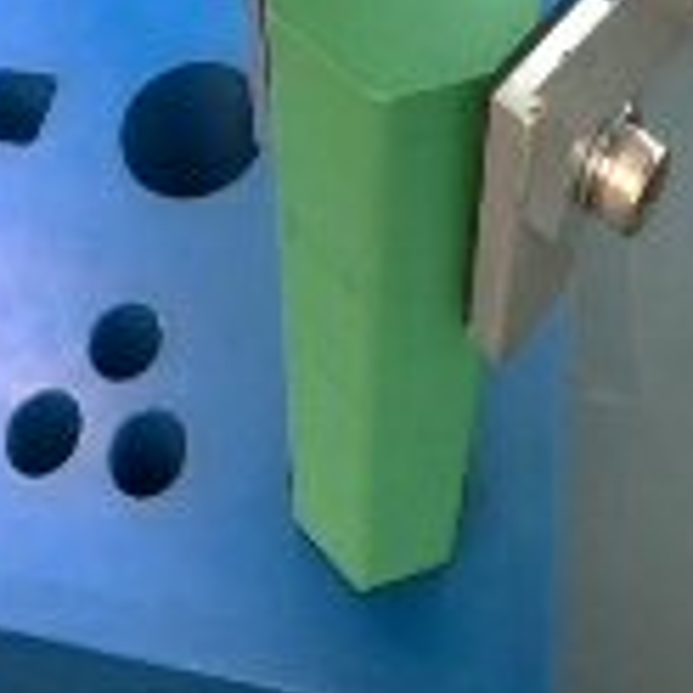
<question>Range to the surface at (346, 583)? Give it in cm. Leave out the unit.</question>
<answer>19.0</answer>
<question>Estimate the true distance between the surface at (25, 216) and the surface at (521, 183). Give it in cm. Leave out the unit.</question>
<answer>16.9</answer>
<question>I'm trying to tell which is farther from the camera, the surface at (307, 42) or the surface at (312, 352).</question>
<answer>surface at (312, 352)</answer>
<question>Not the pixel distance, the real one: how far is the surface at (307, 42) from the surface at (132, 481)? Give it in cm. Leave out the unit.</question>
<answer>12.5</answer>
<question>Estimate the distance between the camera and the surface at (36, 166). Give it in cm. Leave out the unit.</question>
<answer>24.9</answer>
<question>Estimate the camera's range to the surface at (25, 216). Give it in cm. Leave out the unit.</question>
<answer>24.0</answer>
<question>Please tell me whether the surface at (521, 183) or the surface at (132, 481) is farther from the camera.</question>
<answer>surface at (132, 481)</answer>
